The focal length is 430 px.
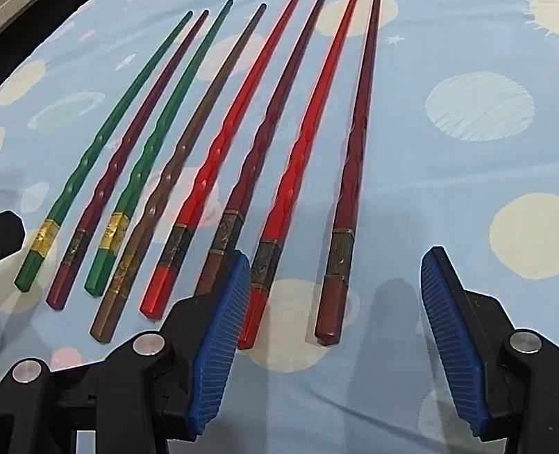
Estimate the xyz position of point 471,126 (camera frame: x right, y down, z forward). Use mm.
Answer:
(79, -40, 163)

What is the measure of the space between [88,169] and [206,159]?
81mm

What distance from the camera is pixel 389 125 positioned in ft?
0.580

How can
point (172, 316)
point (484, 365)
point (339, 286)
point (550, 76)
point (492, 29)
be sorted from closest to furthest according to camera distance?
point (484, 365), point (172, 316), point (339, 286), point (550, 76), point (492, 29)

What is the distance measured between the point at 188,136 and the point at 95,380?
0.149 m

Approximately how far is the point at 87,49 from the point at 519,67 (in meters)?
0.339

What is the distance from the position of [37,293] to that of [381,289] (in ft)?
0.514

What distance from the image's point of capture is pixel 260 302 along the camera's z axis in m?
0.146

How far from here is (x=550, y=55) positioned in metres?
0.171

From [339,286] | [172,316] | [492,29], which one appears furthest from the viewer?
[492,29]

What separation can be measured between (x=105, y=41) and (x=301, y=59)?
0.675ft

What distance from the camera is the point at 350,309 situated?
0.448ft

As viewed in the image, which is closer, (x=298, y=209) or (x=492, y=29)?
(x=298, y=209)

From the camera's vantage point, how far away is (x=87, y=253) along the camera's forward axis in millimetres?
187

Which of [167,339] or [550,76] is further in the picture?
[550,76]

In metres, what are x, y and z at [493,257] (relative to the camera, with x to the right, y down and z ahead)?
(0.069, 0.012, 0.130)

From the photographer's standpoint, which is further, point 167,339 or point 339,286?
point 339,286

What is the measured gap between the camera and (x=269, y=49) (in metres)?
0.236

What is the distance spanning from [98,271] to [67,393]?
0.103 metres

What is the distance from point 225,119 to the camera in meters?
0.205

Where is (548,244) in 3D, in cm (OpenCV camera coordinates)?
(8.9, 0.9, 12.4)

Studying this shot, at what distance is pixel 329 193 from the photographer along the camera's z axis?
167 mm

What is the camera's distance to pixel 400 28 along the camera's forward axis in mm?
217
